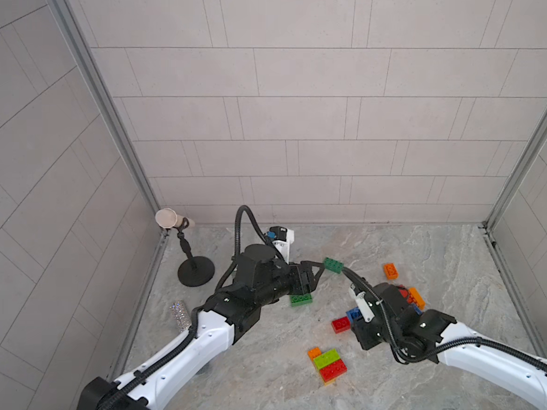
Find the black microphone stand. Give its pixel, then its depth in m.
(196, 271), 1.066 m
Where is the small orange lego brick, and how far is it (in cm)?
(391, 273), 106.4 cm
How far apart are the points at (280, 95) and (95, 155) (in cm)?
49.3
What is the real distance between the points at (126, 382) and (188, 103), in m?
0.749
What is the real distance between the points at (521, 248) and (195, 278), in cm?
101.8
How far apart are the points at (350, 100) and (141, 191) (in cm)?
69.5
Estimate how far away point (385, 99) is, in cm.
91.0
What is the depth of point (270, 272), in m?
0.621
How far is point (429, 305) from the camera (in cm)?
100.6
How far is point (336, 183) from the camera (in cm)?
112.8
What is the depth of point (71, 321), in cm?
79.0
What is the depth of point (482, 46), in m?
0.819
